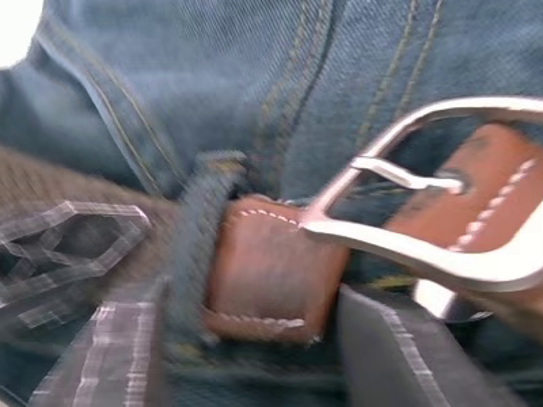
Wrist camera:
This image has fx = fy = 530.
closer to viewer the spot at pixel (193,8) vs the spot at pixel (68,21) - The spot at pixel (193,8)
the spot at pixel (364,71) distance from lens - 13.4 cm
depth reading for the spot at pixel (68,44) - 20.3 cm
